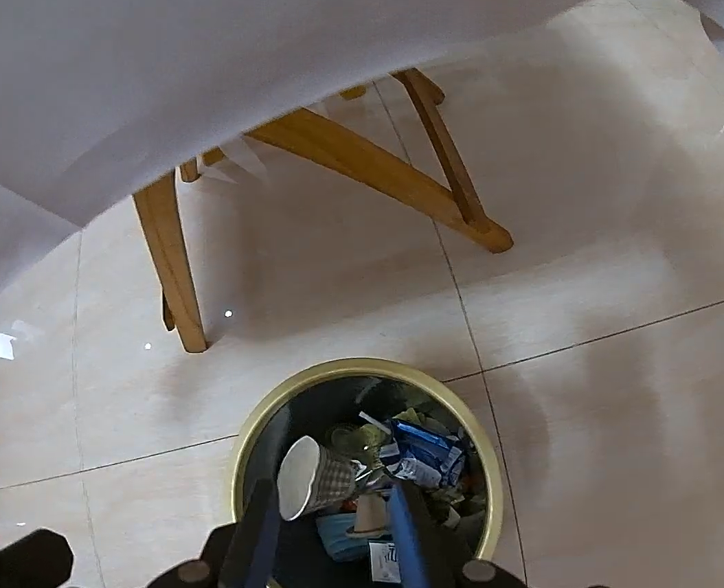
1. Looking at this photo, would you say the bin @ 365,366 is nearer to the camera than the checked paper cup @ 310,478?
yes
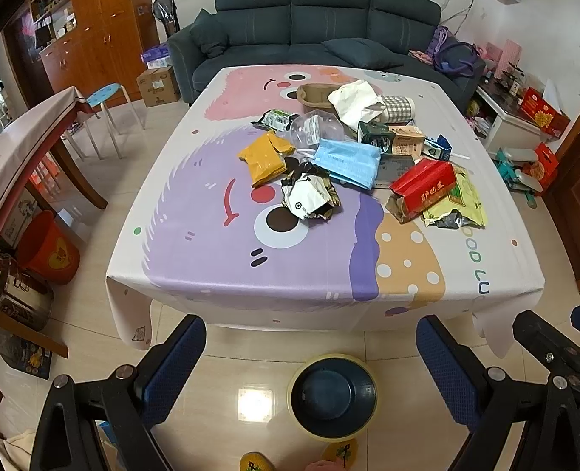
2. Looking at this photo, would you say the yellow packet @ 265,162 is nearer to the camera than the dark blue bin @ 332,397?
yes
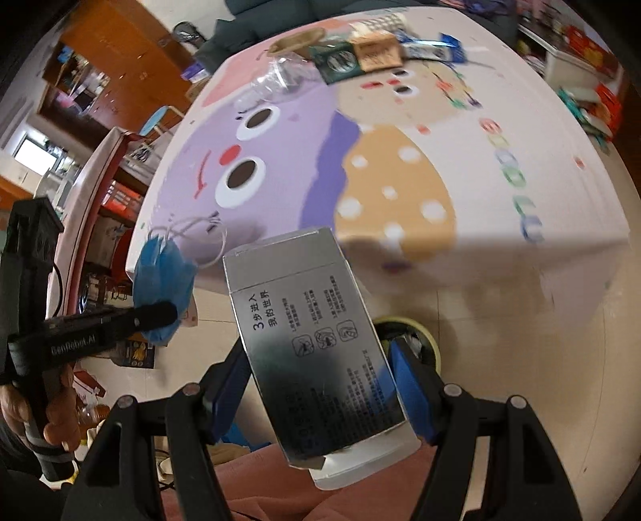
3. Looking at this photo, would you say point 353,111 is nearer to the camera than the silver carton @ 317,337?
no
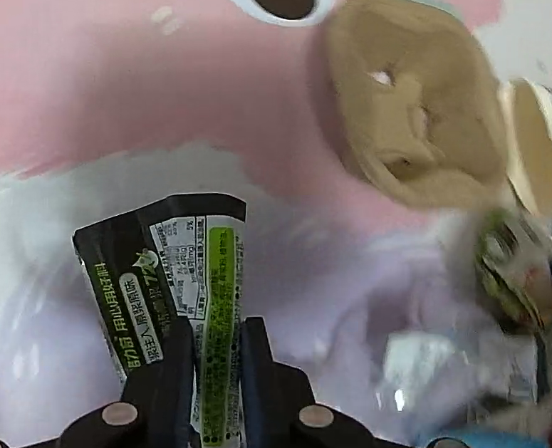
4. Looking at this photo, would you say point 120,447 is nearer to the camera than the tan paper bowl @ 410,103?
yes
